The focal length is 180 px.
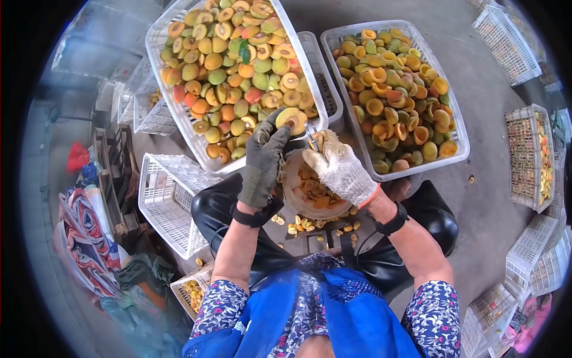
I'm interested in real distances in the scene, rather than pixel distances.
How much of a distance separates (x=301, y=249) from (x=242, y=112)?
586mm

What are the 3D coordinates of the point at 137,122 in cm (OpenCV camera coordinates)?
(-108.1, -41.8, 81.7)

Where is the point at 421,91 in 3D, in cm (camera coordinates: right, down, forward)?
(35.1, -26.7, 38.7)

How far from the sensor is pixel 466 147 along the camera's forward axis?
1.214ft

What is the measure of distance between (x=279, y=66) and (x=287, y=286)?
48.6 centimetres

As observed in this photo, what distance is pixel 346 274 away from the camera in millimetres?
337

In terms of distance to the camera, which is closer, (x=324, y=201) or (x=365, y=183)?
(x=365, y=183)

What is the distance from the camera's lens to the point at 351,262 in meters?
0.41

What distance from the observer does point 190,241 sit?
0.67 meters

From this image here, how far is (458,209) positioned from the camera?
1.950 ft

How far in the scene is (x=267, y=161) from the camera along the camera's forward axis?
11.11 inches

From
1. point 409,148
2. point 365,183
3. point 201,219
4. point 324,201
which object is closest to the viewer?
point 365,183

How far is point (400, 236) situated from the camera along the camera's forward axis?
10.35 inches

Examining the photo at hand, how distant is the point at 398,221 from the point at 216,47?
559mm

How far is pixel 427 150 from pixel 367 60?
32.4 cm

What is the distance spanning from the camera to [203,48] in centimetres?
32.3

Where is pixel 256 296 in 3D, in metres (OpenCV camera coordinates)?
(-0.070, 0.185, 0.259)

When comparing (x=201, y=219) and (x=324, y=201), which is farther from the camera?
(x=324, y=201)

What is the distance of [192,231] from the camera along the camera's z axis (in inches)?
25.46

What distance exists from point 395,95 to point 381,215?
304 mm

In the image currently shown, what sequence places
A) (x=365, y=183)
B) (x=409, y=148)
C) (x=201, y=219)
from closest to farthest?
(x=365, y=183) < (x=201, y=219) < (x=409, y=148)

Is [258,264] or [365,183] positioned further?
[258,264]

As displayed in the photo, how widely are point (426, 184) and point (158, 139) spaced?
167.0cm
